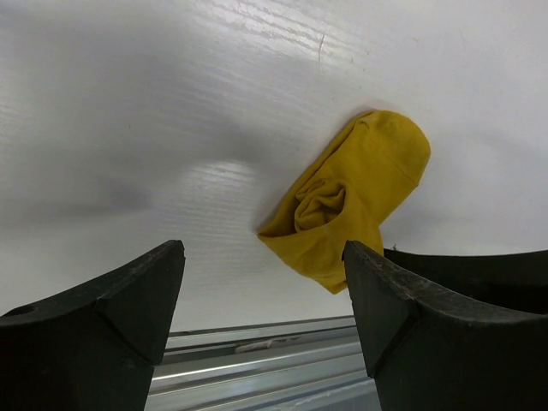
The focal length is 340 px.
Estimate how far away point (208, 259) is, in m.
0.199
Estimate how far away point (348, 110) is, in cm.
19.5
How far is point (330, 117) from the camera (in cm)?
19.2
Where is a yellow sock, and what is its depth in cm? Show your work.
Location: (373, 163)
Opposite edges: (298, 271), (409, 120)
Span in the image = √((409 − 298)² + (271 − 120)²) = 187 px
Physical span ≈ 11.5 cm
Depth = focal length × physical span / span in the image = 340 × 11.5 / 187 = 20.9 cm
